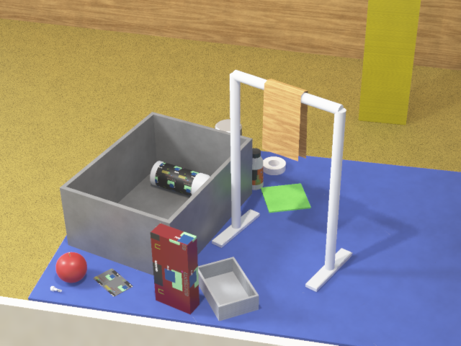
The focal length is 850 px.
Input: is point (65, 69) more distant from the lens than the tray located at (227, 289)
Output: yes
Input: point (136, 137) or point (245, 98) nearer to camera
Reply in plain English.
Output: Point (136, 137) is in front.
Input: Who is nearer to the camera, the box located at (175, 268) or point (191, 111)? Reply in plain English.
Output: Should be the box located at (175, 268).
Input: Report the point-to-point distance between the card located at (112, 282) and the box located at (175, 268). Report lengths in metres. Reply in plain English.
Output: It comes to 0.22 meters.
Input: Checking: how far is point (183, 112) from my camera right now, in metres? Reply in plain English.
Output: 4.09 meters or so.
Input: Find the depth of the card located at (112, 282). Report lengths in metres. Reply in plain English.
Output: Estimated at 1.95 meters.
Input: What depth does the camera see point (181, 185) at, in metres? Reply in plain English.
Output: The camera is 2.19 meters from point (181, 185).
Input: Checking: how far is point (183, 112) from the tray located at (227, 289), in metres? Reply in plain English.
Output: It's about 2.25 meters.
